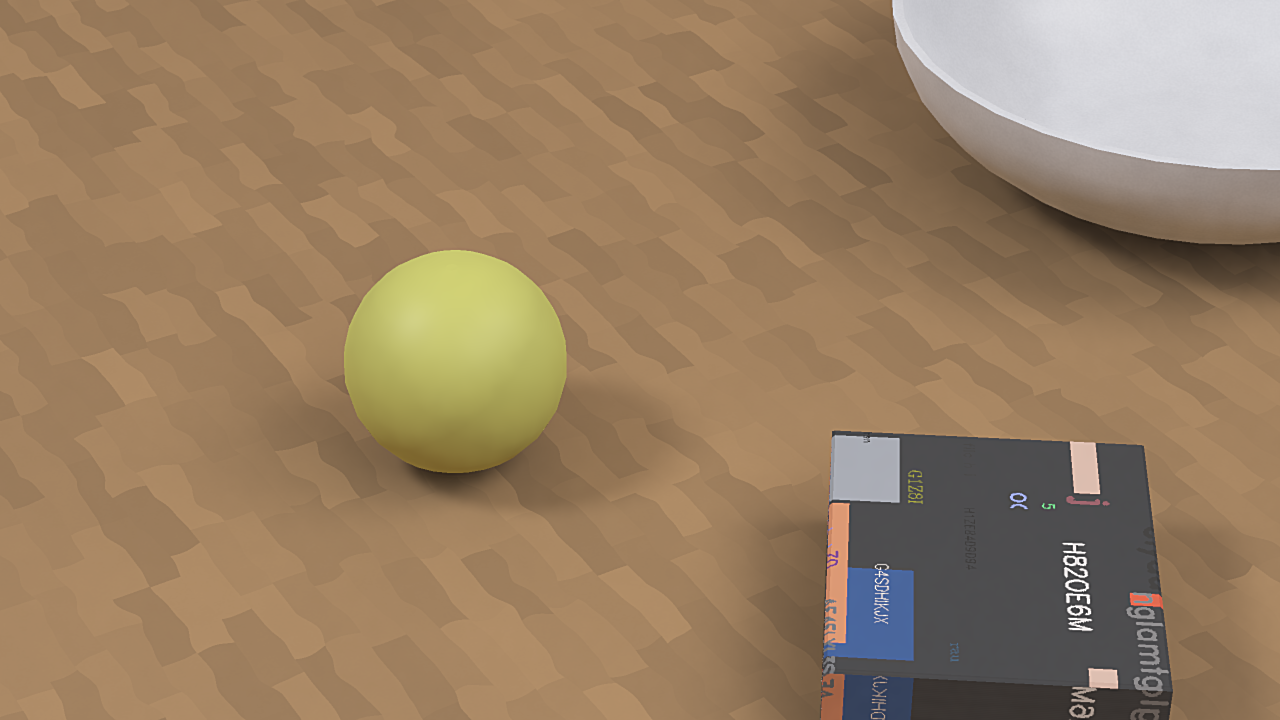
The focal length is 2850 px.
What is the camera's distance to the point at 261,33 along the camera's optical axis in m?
0.936

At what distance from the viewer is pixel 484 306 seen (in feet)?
2.307

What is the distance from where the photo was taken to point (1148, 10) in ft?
3.007

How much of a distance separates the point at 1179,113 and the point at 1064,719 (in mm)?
308

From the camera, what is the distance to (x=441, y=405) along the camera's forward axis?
700mm

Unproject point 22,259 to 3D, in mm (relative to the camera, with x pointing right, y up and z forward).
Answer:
(-177, 29, 820)

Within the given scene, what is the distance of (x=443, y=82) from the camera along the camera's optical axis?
0.909 metres

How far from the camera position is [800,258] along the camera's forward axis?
0.822m

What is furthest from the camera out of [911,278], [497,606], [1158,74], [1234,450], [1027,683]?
[1158,74]

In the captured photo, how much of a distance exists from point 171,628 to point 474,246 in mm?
185

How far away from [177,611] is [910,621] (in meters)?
0.179

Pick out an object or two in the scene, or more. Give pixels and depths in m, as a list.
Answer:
- ball (455,361): 0.698 m

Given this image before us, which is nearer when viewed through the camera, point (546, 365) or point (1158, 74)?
point (546, 365)

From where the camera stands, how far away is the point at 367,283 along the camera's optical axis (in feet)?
2.658

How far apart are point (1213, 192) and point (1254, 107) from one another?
0.425 ft

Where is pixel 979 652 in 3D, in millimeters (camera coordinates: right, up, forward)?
(75, -65, 632)

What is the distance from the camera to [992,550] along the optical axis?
0.663 metres

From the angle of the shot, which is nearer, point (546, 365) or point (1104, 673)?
point (1104, 673)
